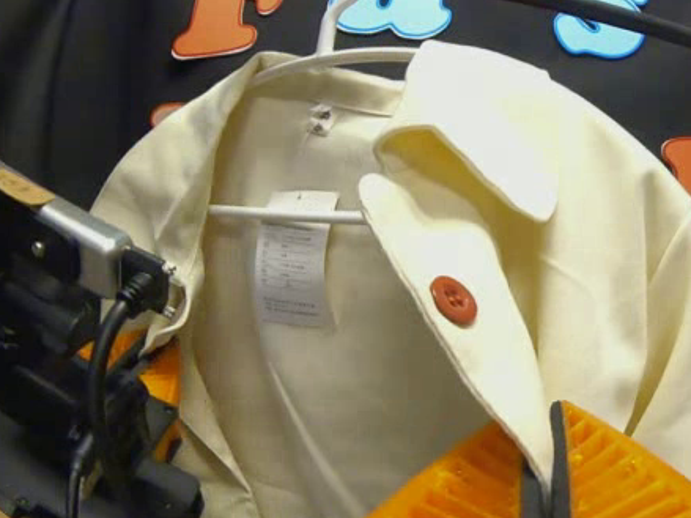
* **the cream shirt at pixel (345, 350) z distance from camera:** 27.7 cm
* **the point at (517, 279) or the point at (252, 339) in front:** The point at (517, 279)
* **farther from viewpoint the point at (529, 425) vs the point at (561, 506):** The point at (529, 425)
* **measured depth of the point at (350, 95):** 30.1 cm
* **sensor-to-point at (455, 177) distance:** 18.1 cm
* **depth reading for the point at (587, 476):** 10.0 cm
